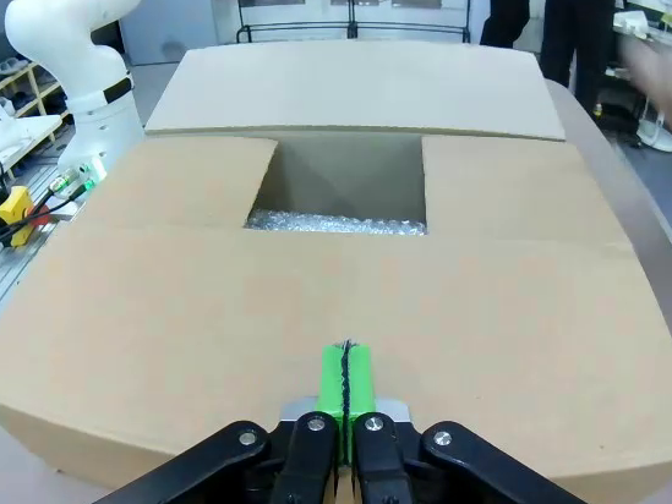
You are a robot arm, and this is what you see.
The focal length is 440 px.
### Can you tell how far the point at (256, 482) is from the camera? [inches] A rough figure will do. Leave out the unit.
4

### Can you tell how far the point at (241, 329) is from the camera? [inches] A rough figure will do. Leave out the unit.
7

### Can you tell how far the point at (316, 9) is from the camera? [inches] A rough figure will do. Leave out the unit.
140

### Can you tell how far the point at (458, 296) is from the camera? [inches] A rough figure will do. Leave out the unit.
7

